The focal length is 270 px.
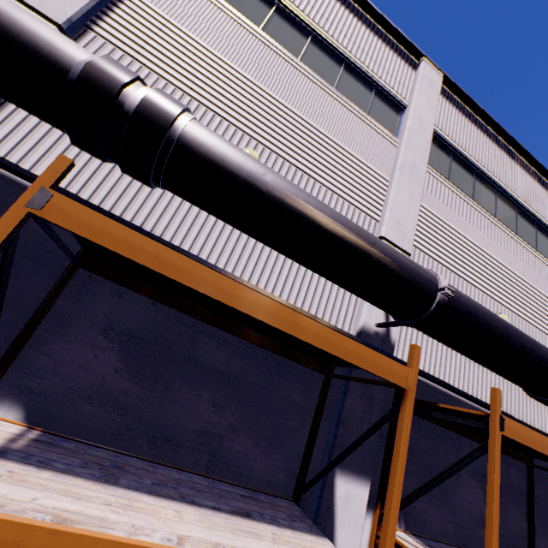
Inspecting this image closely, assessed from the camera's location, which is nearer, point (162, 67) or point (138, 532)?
point (138, 532)

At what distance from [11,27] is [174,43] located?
3467 mm

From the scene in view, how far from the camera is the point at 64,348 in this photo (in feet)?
12.1

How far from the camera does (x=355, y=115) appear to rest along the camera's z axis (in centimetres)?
735

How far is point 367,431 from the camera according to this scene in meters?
3.71

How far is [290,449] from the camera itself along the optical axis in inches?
181

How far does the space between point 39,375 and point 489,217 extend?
11.8m

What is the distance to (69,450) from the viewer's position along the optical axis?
3.13 m

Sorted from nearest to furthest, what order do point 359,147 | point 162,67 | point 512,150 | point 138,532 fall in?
point 138,532
point 162,67
point 359,147
point 512,150

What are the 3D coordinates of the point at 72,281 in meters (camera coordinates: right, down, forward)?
(-2.88, 0.10, 3.91)

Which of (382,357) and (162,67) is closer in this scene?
(382,357)

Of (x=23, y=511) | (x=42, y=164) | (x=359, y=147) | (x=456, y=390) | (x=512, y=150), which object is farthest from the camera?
(x=512, y=150)

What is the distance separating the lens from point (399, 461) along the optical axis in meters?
3.15

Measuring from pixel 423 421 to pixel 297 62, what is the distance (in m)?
8.93

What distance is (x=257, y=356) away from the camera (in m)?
4.73

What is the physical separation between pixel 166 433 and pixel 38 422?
1549mm

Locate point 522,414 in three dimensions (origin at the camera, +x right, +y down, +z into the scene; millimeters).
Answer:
(6553, 3711, 7219)

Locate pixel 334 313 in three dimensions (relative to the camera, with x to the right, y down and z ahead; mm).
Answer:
(1230, 811, 5582)

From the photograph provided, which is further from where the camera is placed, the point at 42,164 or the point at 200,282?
the point at 42,164

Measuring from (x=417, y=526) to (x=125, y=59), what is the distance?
1031cm

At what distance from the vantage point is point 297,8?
292 inches

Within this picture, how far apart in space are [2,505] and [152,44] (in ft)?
23.0

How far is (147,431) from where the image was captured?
12.6 feet
